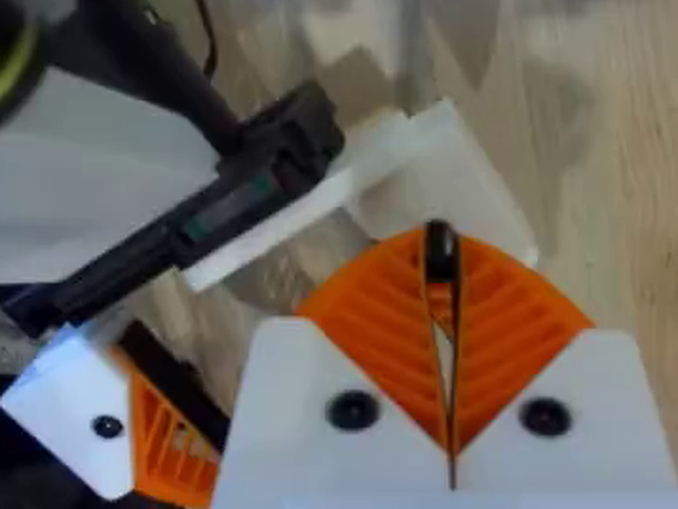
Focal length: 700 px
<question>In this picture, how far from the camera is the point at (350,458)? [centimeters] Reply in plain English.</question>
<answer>From where the picture was taken, the point at (350,458) is about 13.1 cm away.</answer>
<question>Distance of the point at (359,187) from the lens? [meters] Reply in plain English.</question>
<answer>The point at (359,187) is at a depth of 0.189 m.</answer>
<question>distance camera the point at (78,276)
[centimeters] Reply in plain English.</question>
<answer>From where the picture was taken, the point at (78,276) is about 20.5 cm away.</answer>
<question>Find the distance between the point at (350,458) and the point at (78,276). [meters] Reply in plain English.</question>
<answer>distance from the point at (350,458) to the point at (78,276) is roughly 0.110 m</answer>
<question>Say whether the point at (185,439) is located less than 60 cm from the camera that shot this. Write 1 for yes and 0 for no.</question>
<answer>1</answer>
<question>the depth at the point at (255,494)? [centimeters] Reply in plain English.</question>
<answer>The range from the camera to the point at (255,494) is 12.6 cm.</answer>
